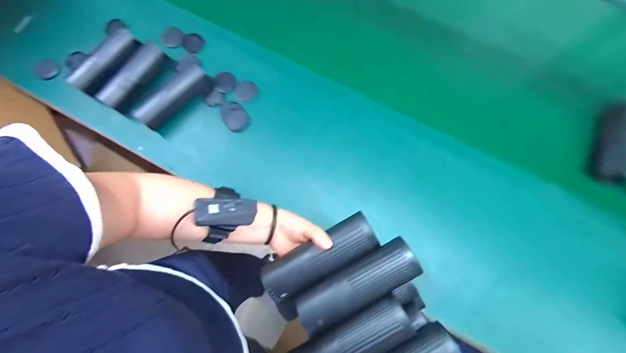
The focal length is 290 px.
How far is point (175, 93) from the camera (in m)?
0.60
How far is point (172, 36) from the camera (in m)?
0.67
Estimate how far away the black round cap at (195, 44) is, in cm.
68.2
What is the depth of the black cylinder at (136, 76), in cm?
63.2
